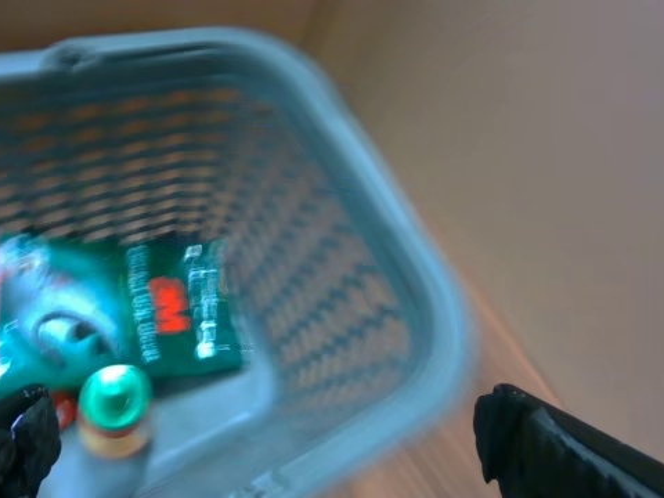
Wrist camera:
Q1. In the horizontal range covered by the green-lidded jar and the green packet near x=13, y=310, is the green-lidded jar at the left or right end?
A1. right

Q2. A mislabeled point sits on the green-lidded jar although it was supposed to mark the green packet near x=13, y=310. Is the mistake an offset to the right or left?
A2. right

